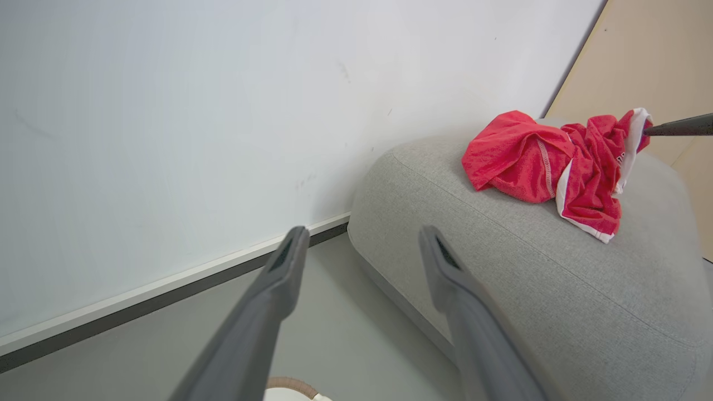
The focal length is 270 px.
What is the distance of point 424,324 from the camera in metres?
0.52

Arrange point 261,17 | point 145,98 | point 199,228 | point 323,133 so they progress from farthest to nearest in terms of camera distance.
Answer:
point 323,133 → point 199,228 → point 261,17 → point 145,98

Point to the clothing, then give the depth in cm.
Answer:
[518,161], 39.7 cm

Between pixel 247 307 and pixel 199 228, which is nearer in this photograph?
pixel 247 307

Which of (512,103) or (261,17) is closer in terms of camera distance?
(261,17)

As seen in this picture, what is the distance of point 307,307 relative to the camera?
58.0cm

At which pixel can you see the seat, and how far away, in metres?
[530,268], 0.357 metres

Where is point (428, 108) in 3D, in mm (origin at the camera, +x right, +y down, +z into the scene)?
(195, -282, 738)

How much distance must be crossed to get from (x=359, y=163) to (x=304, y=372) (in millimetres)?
465

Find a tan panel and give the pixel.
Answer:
(657, 55)

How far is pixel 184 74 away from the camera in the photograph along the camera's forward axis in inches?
13.50

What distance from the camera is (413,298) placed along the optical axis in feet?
1.65

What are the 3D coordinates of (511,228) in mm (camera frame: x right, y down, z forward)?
(219, 24, 382)

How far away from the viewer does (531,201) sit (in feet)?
1.31

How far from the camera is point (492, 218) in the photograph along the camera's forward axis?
1.298ft

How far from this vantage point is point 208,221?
48.9 cm

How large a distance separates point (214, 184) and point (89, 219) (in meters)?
0.17

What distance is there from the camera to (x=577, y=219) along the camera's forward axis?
36.8 centimetres

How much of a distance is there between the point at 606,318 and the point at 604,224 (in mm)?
125

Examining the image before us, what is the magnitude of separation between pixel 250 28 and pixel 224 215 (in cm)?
31.1
